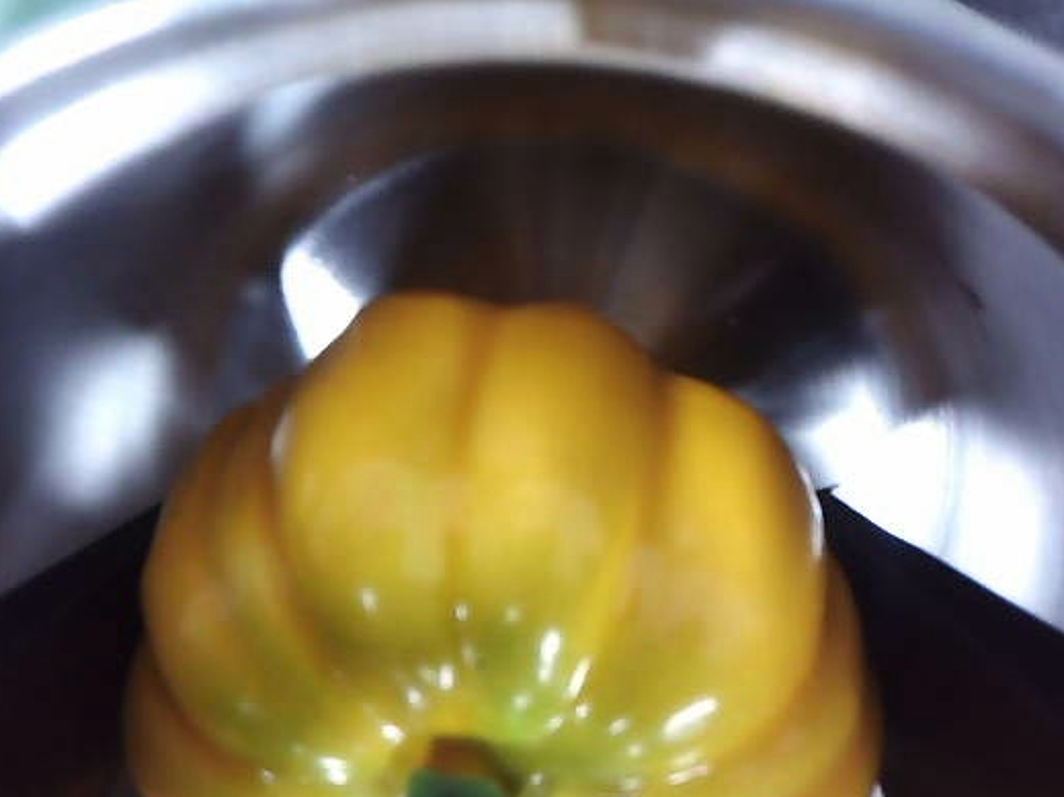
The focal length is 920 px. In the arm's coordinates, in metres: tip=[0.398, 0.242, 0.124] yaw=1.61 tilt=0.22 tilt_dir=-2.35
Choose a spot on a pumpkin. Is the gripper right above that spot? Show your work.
Pumpkin: pixel (499, 576)
Spot straight below the gripper: (501, 528)
Offset right in the picture ~ 0.006 m
Offset up in the picture ~ 0.019 m (as if seen from straight overhead; perspective puts the point's pixel below the landing spot)
Picture right, in the arm's axes = (cos(yaw), sin(yaw)) = (cos(1.61), sin(1.61)) = (-0.039, 0.999)
Picture up, in the arm's axes = (-sin(yaw), cos(yaw)) = (-0.999, -0.039)
Move = offset right * picture right + offset up * picture up = 0.006 * (-0.039, 0.999) + 0.019 * (-0.999, -0.039) = (-0.019, 0.005) m
Target = tip + move = (0.398, 0.242) + (-0.019, 0.005) = (0.379, 0.247) m
Distance to move = sqrt((-0.019)**2 + 0.005**2) = 0.01965 m
Lined up (within 0.02 m)? 0.01965 < 0.02, so yes
